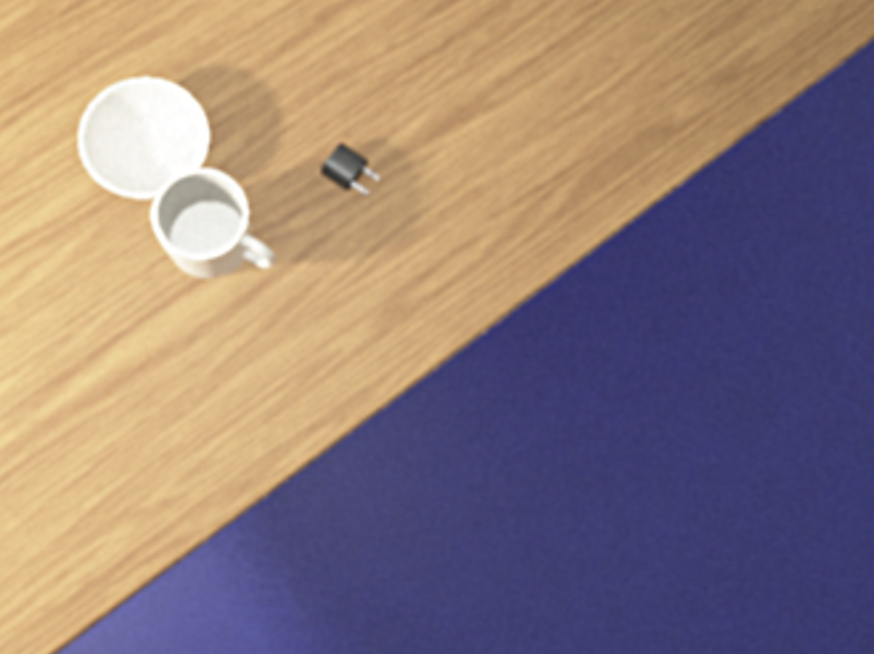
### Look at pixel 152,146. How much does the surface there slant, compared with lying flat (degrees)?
0 degrees

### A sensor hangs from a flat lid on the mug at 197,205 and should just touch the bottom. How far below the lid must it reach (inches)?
3.1 inches

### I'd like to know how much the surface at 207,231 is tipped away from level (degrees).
0 degrees

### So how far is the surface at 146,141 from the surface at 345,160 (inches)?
7.7 inches

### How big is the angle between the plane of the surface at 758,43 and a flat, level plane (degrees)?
0 degrees

